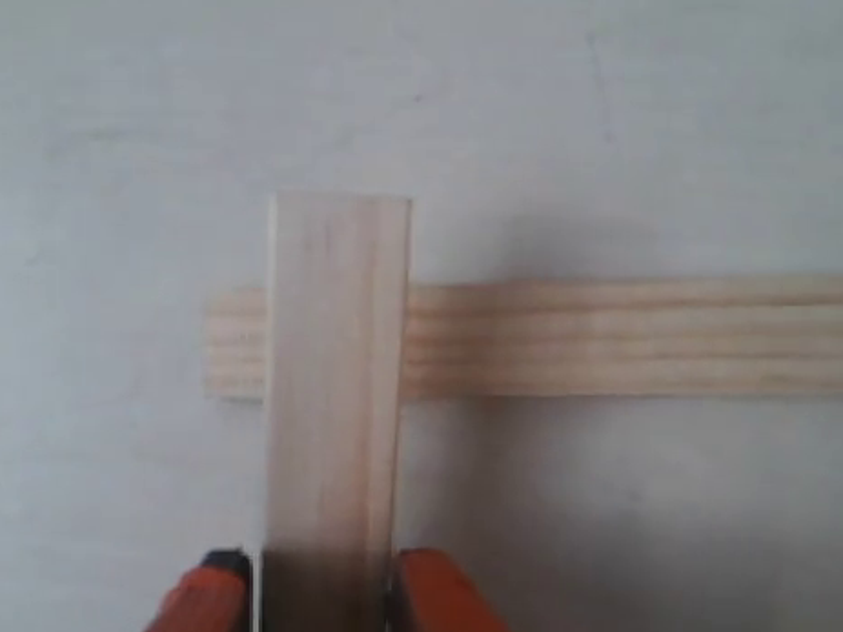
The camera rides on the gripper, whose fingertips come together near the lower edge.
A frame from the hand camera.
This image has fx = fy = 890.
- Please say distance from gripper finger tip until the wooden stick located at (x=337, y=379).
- 34 millimetres.
